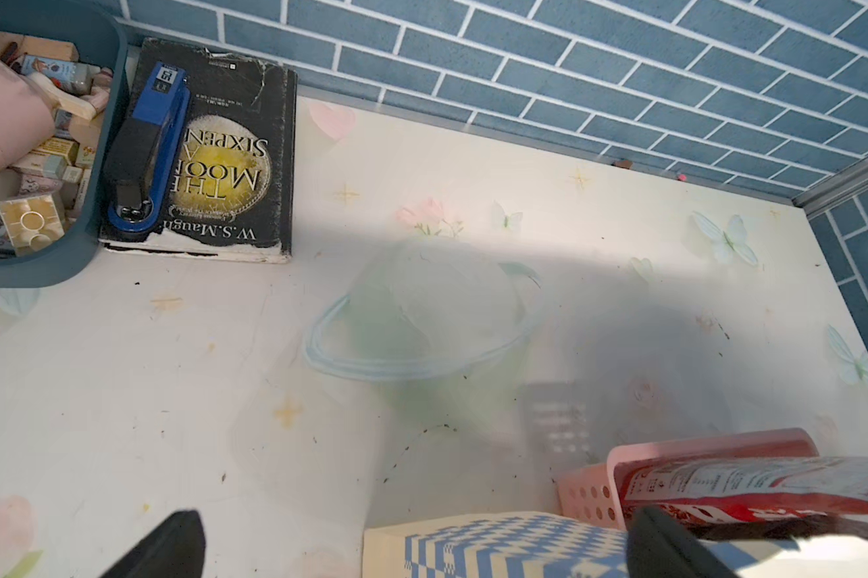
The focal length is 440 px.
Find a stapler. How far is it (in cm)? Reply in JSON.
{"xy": [135, 166], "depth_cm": 33.4}
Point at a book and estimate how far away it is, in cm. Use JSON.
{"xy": [228, 199], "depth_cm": 40.4}
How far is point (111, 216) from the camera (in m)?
0.355
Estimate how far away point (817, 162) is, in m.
0.680
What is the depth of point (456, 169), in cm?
53.4
